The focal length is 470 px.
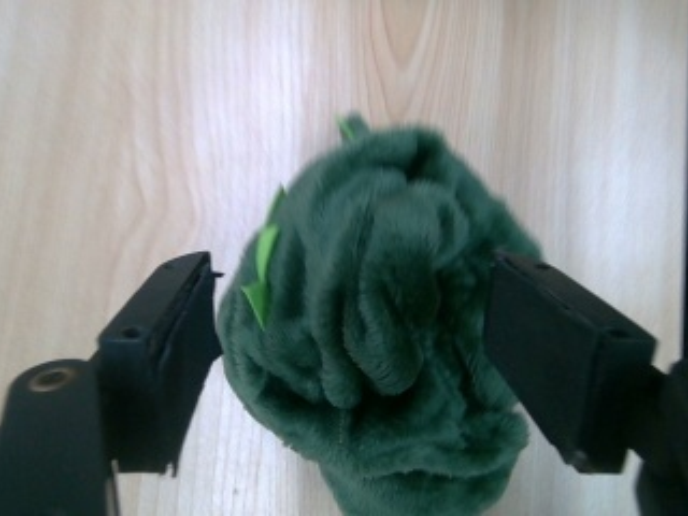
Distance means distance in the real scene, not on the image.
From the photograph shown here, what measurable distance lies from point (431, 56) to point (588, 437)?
19.4 cm

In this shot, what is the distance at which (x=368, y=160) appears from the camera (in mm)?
141

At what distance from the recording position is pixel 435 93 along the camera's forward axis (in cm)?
22.4

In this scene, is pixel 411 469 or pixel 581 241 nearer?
pixel 411 469

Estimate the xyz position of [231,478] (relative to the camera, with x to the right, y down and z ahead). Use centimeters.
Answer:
(-5.2, 10.0, 20.8)

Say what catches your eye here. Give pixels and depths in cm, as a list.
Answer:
- dark green plush toy [383,355]: 13.0 cm

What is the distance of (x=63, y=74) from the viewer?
216 millimetres

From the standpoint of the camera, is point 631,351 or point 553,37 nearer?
point 631,351

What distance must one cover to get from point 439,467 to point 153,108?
196 millimetres

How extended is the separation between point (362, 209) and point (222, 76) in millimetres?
131

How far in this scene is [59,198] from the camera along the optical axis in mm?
212

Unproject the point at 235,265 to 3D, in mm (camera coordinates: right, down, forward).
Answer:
(-51, 3, 214)

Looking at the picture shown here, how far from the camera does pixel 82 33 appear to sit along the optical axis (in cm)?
21.8

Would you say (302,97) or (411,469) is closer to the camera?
(411,469)

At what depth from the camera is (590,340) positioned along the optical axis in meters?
0.073

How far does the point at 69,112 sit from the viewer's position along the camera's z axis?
215 millimetres

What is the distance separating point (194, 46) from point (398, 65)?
99 millimetres

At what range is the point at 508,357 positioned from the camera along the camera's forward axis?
9.7 cm
